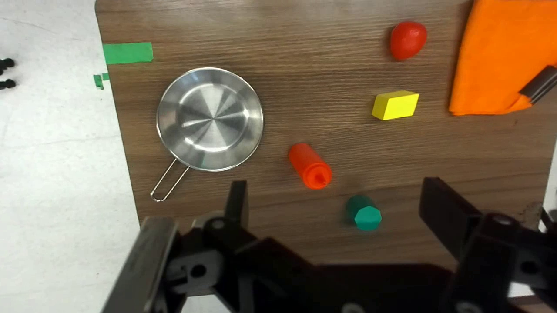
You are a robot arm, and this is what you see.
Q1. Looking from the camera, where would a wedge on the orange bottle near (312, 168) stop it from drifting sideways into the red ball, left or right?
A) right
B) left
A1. A

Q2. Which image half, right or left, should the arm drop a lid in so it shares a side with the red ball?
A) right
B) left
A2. A

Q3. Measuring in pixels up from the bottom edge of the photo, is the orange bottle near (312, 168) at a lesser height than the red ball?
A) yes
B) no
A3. A

